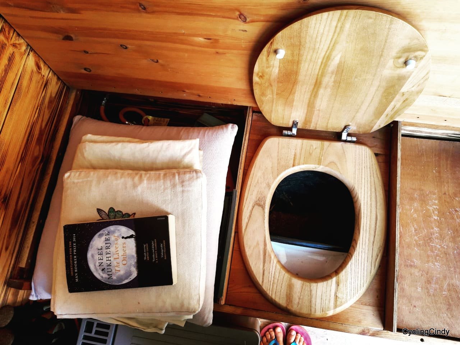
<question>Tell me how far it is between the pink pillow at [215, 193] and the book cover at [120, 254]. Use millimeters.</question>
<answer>217 mm</answer>
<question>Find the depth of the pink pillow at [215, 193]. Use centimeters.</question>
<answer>71.6 cm</answer>
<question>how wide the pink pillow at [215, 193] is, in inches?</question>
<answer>17.0 in</answer>
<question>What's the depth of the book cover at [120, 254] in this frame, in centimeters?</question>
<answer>63.3 cm</answer>
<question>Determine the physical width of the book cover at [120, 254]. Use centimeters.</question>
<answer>12.6 cm</answer>
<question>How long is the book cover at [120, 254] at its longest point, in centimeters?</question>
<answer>20.0 cm</answer>
